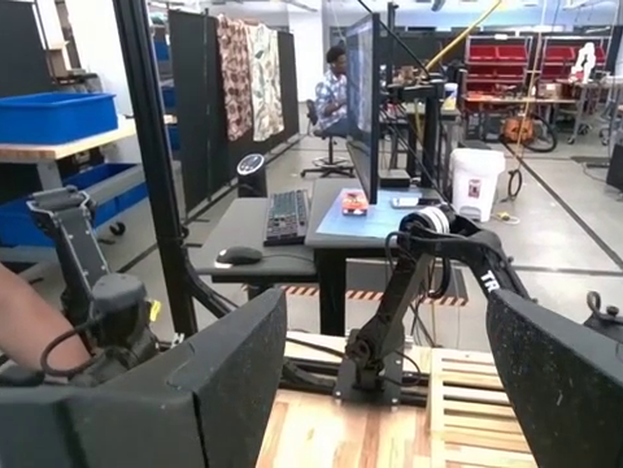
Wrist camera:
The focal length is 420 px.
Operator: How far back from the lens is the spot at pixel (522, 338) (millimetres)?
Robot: 84
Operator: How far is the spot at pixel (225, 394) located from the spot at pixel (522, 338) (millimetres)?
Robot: 60
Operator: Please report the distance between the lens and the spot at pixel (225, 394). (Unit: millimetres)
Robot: 67
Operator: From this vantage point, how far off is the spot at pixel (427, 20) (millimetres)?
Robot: 4744
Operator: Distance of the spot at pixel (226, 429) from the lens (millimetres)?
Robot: 68
